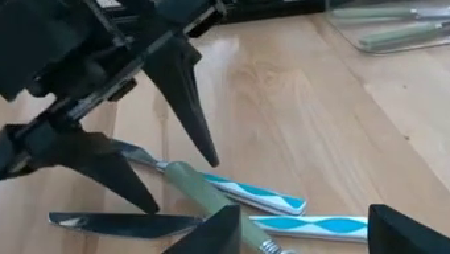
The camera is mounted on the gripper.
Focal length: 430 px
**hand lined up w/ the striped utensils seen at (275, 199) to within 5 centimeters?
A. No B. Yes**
A. No

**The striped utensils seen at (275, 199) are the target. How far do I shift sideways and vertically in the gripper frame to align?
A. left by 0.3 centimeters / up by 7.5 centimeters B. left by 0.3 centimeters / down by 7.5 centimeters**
B. left by 0.3 centimeters / down by 7.5 centimeters

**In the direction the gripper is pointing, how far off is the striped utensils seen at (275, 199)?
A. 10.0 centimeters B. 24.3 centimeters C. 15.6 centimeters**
C. 15.6 centimeters

